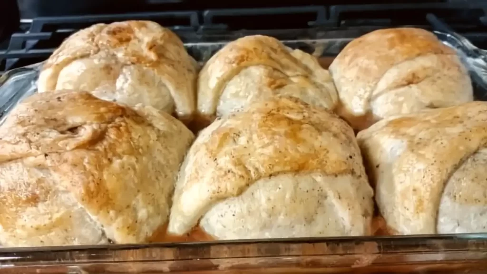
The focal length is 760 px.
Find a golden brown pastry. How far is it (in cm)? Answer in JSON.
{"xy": [274, 176], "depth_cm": 37.9}
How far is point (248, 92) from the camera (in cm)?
46.9
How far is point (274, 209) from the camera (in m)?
0.377
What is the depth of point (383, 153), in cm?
40.9
